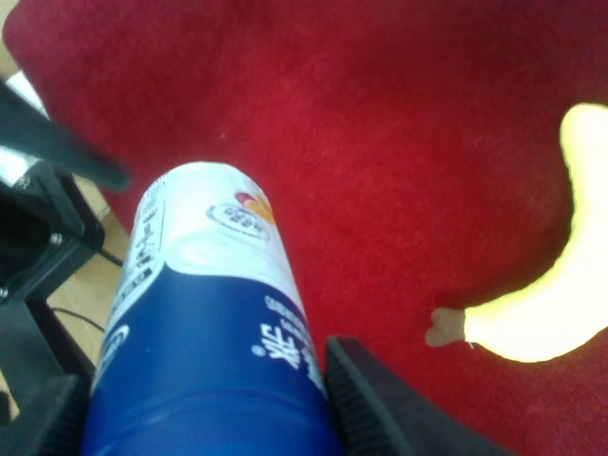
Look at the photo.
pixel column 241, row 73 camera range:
54.2 centimeters
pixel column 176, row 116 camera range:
56.8 centimeters
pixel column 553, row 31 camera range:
42.1 centimeters
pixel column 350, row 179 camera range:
47.5 centimeters
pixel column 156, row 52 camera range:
59.4 centimeters
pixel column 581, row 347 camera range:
38.3 centimeters
